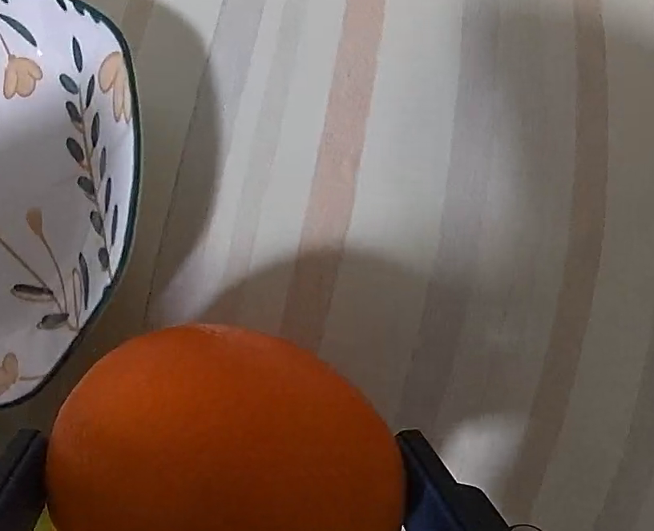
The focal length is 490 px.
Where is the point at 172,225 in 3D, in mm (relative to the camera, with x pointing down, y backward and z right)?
(-13, -154, -49)

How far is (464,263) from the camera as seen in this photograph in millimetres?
145

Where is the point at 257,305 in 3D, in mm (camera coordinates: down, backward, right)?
(12, -150, -21)

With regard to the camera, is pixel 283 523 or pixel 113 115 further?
pixel 113 115

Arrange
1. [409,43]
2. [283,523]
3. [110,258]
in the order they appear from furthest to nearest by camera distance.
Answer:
[409,43], [110,258], [283,523]

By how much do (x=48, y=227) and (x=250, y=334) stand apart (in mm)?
95

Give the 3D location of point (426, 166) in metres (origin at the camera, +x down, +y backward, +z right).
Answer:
(-0.030, -0.148, 0.031)

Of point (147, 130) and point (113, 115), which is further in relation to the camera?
point (147, 130)

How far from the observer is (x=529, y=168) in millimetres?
146

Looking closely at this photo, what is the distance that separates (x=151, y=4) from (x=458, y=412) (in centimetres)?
17.8

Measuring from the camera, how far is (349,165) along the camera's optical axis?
0.151m

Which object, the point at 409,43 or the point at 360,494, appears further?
the point at 409,43

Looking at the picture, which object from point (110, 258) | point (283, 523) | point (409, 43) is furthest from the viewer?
point (409, 43)

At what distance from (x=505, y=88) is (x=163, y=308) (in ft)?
0.435

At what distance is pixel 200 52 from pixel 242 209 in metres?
0.060

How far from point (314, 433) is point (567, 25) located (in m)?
0.160

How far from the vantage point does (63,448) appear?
0.080 meters

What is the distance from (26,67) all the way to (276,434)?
0.545 feet

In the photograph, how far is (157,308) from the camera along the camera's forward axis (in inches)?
5.98

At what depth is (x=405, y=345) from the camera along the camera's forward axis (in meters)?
0.145

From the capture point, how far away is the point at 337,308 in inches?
5.80

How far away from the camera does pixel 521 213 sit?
14.5 centimetres

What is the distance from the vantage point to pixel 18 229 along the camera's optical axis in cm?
15.1
